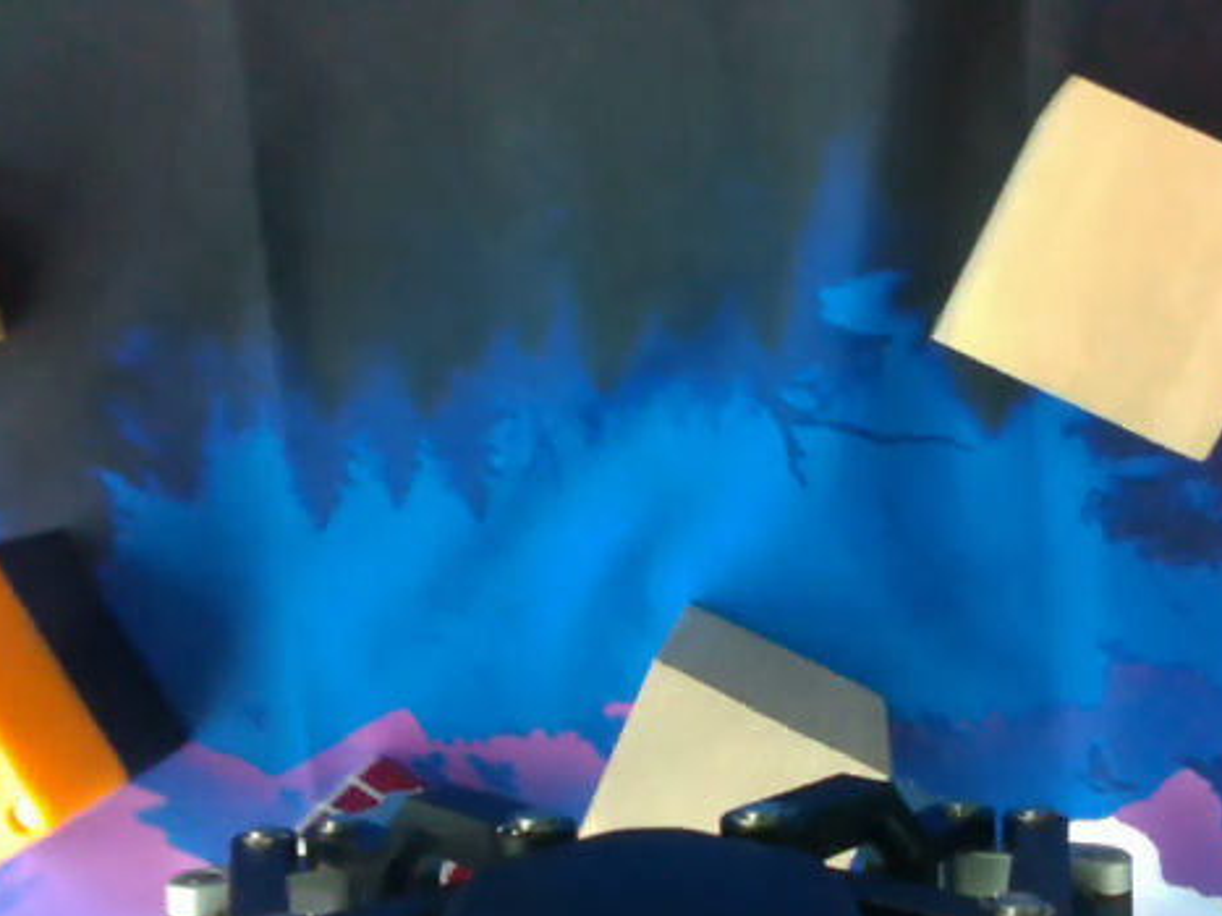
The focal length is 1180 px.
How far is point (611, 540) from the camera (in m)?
0.325
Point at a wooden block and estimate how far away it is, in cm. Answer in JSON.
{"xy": [1152, 236], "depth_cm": 24.7}
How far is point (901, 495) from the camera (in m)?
0.314
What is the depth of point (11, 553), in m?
0.330
